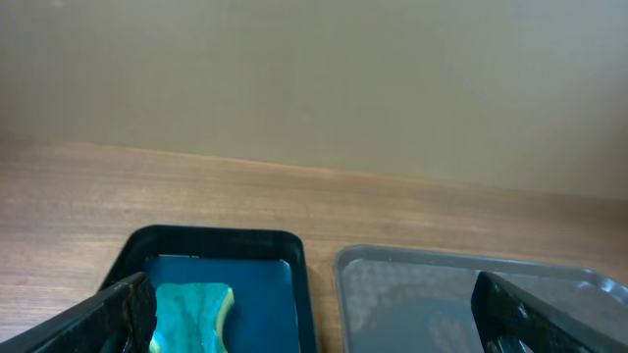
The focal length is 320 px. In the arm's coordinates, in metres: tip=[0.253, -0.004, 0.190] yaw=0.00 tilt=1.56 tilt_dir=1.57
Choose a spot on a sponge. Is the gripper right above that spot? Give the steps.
Sponge: at (192, 316)
Spot straight below the gripper: below the picture
Error right in the picture ≈ -0.079 m
Error up in the picture ≈ 0.121 m
Picture right, in the arm's axes = (cos(yaw), sin(yaw)) = (cos(0.00), sin(0.00)) = (1.000, 0.000)
Picture up, in the arm's axes = (-sin(yaw), cos(yaw)) = (0.000, 1.000)
Move = error right × picture right + error up × picture up = -0.079 × (1.000, 0.000) + 0.121 × (0.000, 1.000) = (-0.079, 0.121) m
New position = tip + move = (0.253, -0.004) + (-0.079, 0.121) = (0.174, 0.117) m
Distance to move = √((-0.079)² + 0.121²) = 0.145 m
Lined up (within 0.02 m)? 0.145 ≥ 0.02, so no
